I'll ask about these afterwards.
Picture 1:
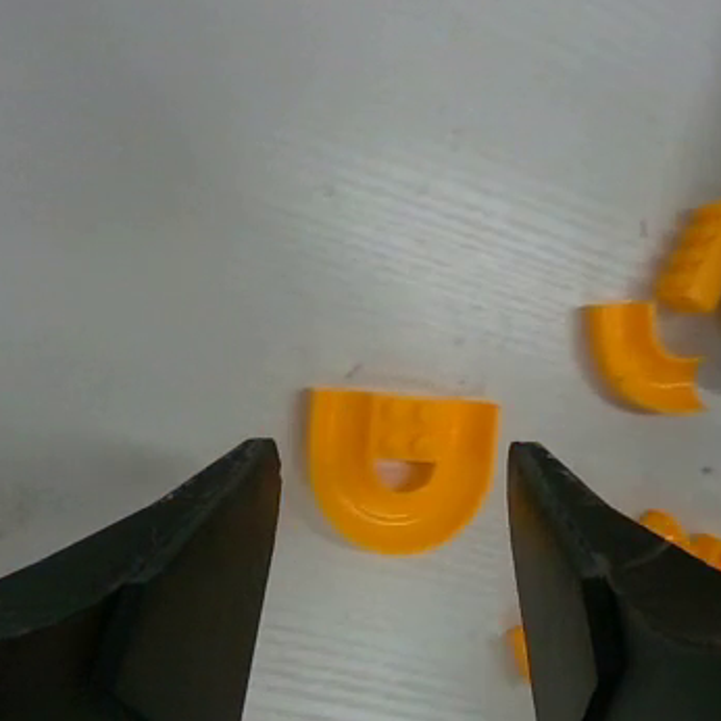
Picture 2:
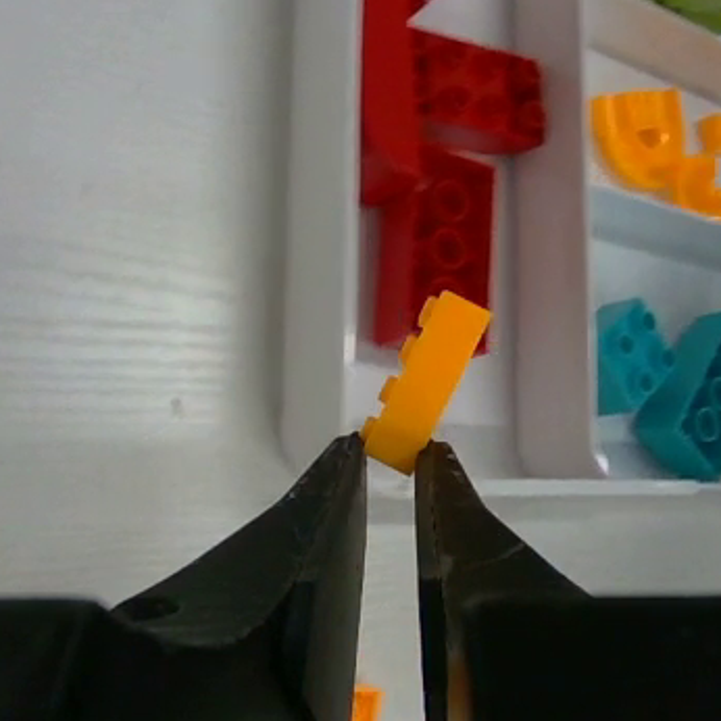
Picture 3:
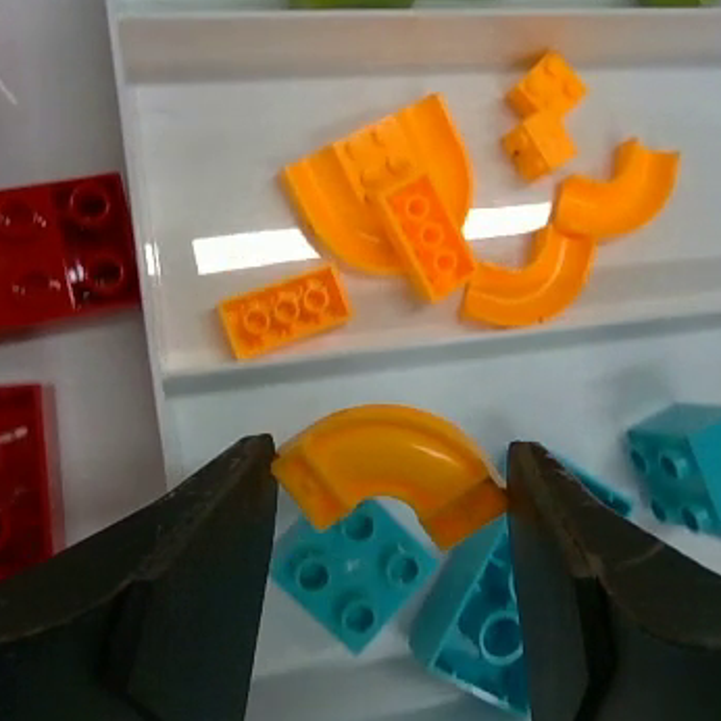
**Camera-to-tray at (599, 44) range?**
22.8 centimeters

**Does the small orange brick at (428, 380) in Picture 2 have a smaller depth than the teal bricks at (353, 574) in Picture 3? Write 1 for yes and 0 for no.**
1

